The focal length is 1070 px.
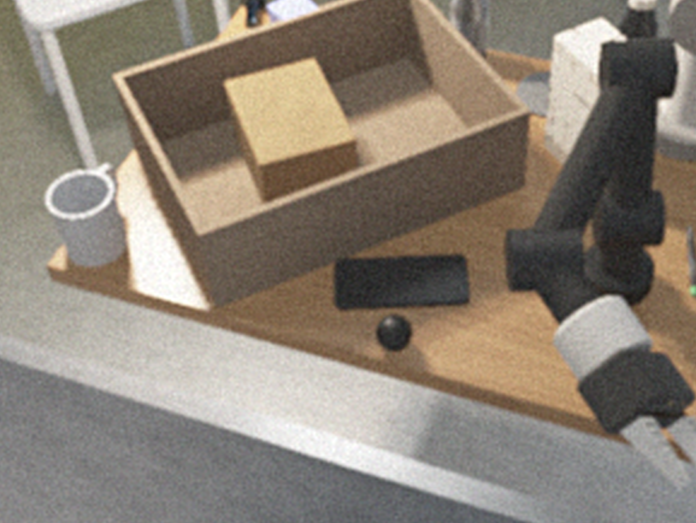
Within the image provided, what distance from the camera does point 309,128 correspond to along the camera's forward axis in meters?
1.25

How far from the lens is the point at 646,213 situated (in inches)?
42.55

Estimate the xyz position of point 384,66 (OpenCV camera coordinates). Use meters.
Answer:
(0.049, -0.265, 1.464)

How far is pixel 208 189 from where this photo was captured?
1324mm

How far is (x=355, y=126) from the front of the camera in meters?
1.39

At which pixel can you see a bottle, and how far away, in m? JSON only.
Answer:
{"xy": [473, 10], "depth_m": 1.384}

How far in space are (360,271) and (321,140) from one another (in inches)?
6.20

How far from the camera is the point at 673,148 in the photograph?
1.30 meters

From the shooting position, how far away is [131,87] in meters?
1.31

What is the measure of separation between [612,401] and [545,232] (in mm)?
174

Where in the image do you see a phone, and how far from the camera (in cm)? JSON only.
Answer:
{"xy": [400, 283], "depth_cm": 119.6}

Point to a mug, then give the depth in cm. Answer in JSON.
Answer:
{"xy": [92, 230], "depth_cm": 121.2}

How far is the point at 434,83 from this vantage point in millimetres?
1417

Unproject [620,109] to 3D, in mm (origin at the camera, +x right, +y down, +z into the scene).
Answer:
(256, -142, 1007)

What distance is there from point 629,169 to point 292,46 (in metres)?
0.50

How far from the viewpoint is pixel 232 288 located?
1186mm

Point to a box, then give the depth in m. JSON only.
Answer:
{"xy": [290, 128], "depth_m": 1.252}
